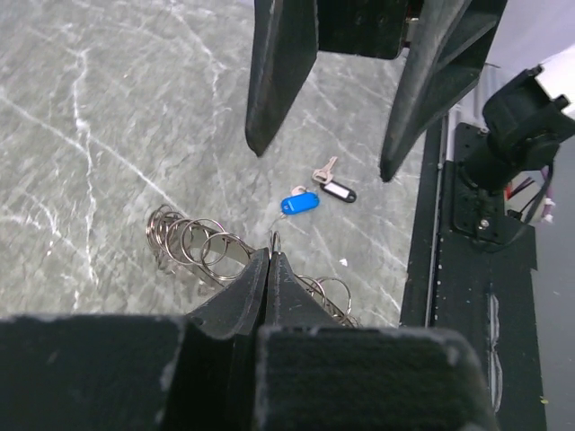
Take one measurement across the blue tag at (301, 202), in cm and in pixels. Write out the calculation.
True size ≈ 4.7 cm
Endpoints: (281, 208), (318, 198)
Size in pixels = √((318 - 281)² + (208 - 198)²) = 38 px
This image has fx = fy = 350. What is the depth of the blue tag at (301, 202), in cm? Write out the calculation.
Distance = focal length · true size / size in pixels = 350 · 4.7 / 38 = 43.3 cm
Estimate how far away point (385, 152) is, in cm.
11.0
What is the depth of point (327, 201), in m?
0.433
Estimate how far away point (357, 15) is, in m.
0.154
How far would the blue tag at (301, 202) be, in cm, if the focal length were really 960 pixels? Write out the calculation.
Distance = focal length · true size / size in pixels = 960 · 4.7 / 38 = 118.7 cm
